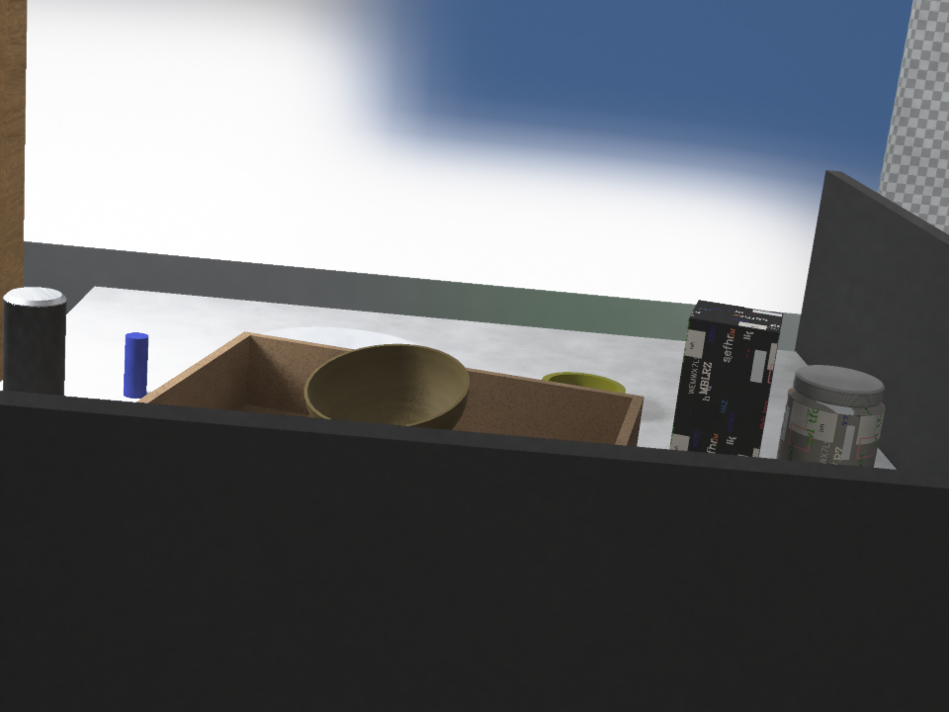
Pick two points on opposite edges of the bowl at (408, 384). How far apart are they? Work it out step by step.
Physical span: about 14.3 cm
Endpoints: (310, 376), (468, 390)
Span in pixels = sqrt((468 - 310)^2 + (390 - 376)^2) = 159 px
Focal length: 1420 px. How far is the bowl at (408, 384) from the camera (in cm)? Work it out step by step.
Depth = focal length * physical span / span in pixels = 1420 * 14.3 / 159 = 127.7 cm
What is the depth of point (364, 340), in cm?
162.9
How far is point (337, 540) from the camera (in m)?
0.661
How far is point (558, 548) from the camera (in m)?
0.665
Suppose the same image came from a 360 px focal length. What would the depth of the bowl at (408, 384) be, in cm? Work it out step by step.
Depth = focal length * physical span / span in pixels = 360 * 14.3 / 159 = 32.4 cm
